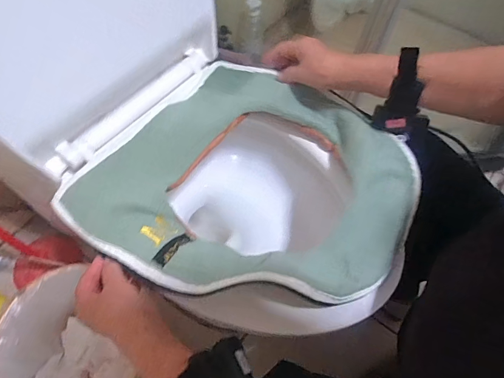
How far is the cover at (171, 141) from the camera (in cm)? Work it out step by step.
Endpoints: (52, 198), (418, 196)
Real span: about 46.6 cm
Apparent span = sqrt((418 - 52)^2 + (198 - 196)^2) = 366 px
Focal length: about 360 px
Distance from the camera = focal length * real span / apparent span = 360 * 46.6 / 366 = 45.8 cm
